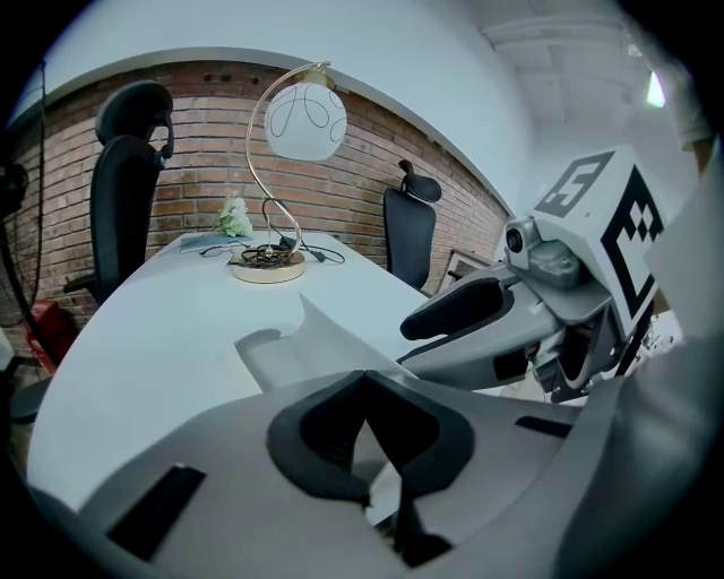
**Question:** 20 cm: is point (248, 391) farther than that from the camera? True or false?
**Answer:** False.

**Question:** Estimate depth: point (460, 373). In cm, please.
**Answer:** I'd estimate 7.8 cm.

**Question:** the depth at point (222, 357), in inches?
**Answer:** Somewhere near 5.2 in.

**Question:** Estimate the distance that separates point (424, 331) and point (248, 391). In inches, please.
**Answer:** It's about 6.7 in.

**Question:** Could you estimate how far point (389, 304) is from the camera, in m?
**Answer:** The depth is 0.298 m.

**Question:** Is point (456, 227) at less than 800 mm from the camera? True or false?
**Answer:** False.

